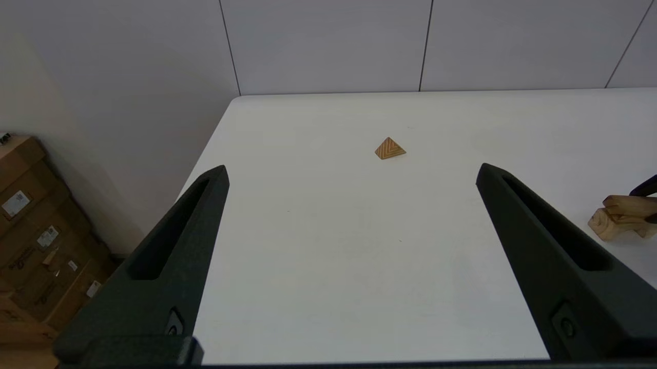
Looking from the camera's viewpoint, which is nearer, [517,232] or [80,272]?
[517,232]

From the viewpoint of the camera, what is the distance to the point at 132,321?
6.3cm

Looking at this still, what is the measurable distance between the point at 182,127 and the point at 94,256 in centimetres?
67.3

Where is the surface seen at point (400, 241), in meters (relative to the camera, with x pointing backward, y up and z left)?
(-0.411, -0.065, -0.083)

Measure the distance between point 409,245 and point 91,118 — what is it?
32.49 inches

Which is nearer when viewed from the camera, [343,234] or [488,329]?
[488,329]

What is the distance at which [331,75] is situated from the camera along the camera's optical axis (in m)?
0.706

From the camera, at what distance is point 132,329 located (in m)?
0.062

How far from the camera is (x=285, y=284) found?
36.7 centimetres

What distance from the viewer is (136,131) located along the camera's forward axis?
0.817 metres

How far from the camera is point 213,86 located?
28.71 inches

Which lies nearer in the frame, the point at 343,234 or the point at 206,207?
the point at 206,207

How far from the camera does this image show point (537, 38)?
65.8cm

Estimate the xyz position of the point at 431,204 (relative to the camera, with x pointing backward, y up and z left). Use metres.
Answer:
(-0.461, -0.021, -0.137)

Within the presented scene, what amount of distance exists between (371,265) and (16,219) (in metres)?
0.975

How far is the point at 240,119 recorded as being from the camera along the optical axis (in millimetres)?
650

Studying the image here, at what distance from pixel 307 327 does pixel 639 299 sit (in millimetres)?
299

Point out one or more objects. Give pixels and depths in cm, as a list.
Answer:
- slab (629,204): 37.6 cm
- arched block (608,226): 39.0 cm
- triangular wedge (389,149): 54.4 cm
